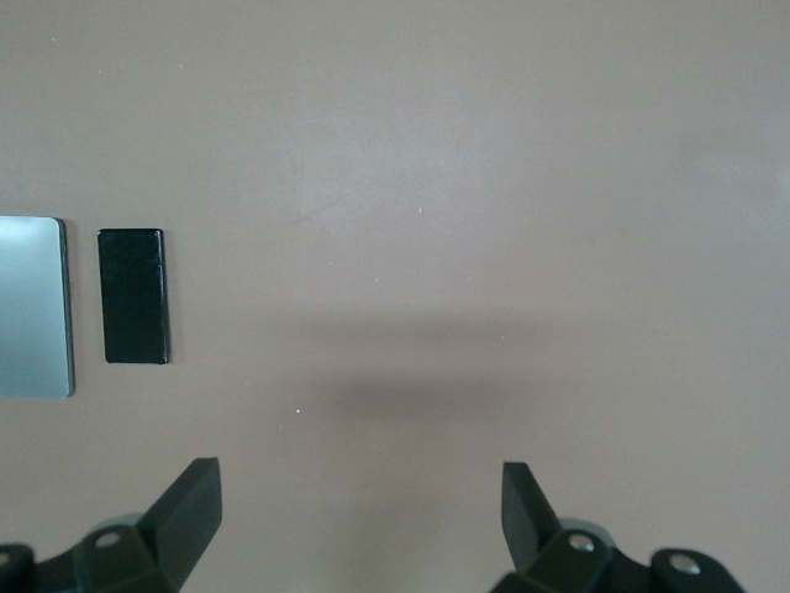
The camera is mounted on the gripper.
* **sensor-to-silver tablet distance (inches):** 21.8
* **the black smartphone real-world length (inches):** 6.2
